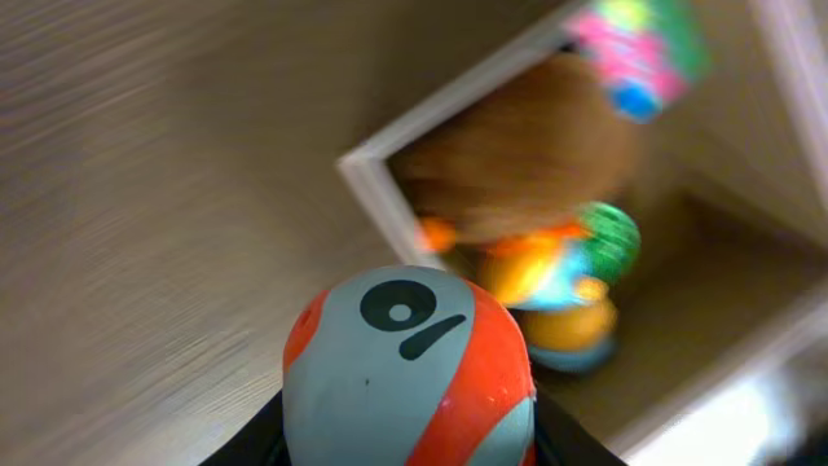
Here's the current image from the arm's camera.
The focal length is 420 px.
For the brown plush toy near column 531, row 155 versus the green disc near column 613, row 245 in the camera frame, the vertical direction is up.
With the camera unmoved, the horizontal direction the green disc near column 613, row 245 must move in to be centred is left.
